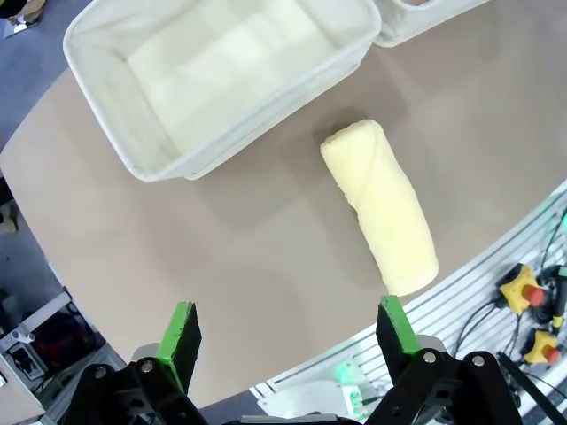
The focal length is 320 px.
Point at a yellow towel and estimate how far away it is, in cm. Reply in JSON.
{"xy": [357, 154], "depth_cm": 33.6}
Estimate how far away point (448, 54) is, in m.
0.37
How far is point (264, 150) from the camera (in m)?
0.41
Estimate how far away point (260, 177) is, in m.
0.41
